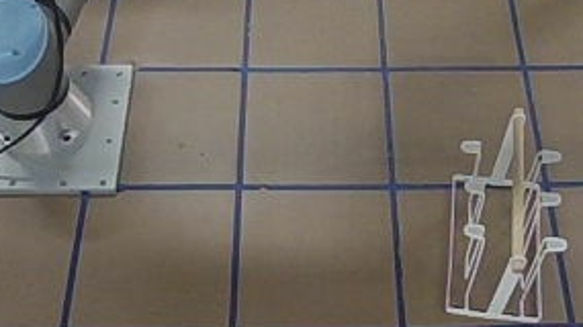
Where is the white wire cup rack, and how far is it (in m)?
(496, 227), 1.138 m
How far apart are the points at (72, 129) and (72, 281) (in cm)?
24.2
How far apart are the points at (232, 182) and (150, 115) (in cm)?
19.7
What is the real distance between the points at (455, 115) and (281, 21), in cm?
36.2
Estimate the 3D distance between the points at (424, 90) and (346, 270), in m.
0.361
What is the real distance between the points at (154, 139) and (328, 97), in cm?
29.7
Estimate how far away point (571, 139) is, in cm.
122.1
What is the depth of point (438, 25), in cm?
134.9
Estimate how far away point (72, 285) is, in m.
1.098
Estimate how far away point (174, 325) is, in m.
1.066
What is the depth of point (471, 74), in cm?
128.8
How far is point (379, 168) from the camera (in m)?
1.192
